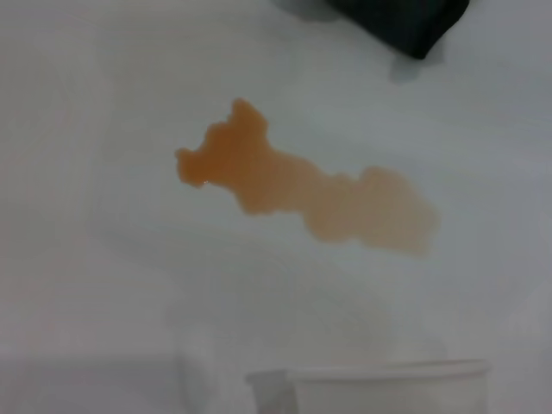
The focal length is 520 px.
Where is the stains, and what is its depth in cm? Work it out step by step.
Pixel: (302, 186)
Opposite edges: (204, 137), (430, 244)
Size in pixels = sqrt((430 - 204)^2 + (244 - 137)^2) = 250 px
Actual size ≈ 12.5 cm
Distance from the camera = focal length * actual size / size in pixels = 520 * 12.5 / 250 = 26.0 cm
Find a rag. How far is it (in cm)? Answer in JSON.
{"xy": [405, 21], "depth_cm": 30.6}
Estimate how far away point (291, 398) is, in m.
0.222
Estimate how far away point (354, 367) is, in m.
0.232
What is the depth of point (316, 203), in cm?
26.1
